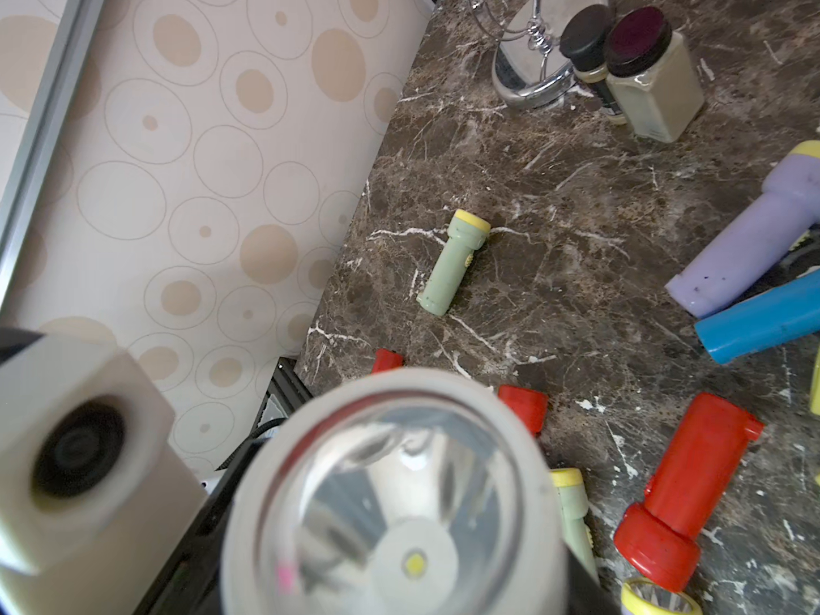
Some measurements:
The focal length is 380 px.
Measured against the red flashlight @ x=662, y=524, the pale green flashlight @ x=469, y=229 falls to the left in the image.
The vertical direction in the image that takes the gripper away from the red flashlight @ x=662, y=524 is up.
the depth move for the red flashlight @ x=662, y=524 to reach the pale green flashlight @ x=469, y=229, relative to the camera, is farther
